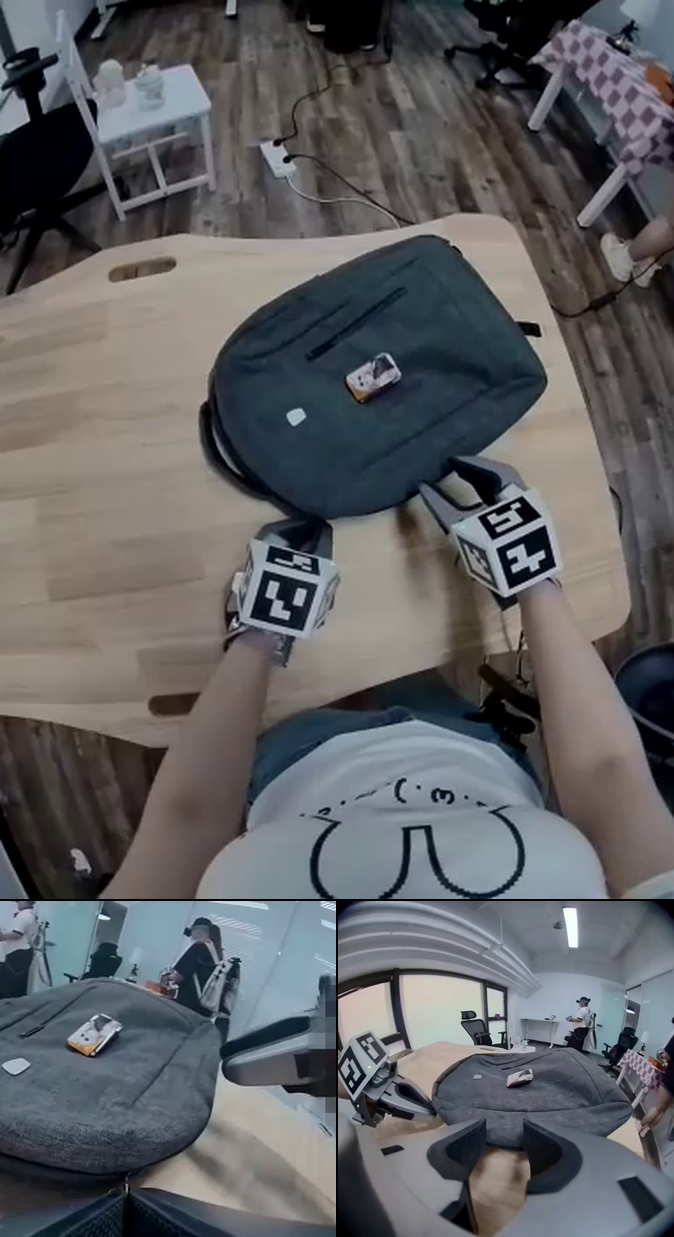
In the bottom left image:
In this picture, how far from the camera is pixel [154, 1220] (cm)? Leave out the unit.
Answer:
7.4
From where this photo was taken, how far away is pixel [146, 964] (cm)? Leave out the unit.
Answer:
249.1
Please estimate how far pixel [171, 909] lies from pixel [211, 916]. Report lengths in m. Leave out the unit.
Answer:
0.557
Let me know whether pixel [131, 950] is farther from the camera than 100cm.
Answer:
Yes
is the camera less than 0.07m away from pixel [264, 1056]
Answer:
No
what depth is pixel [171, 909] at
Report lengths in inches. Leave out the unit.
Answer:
86.0
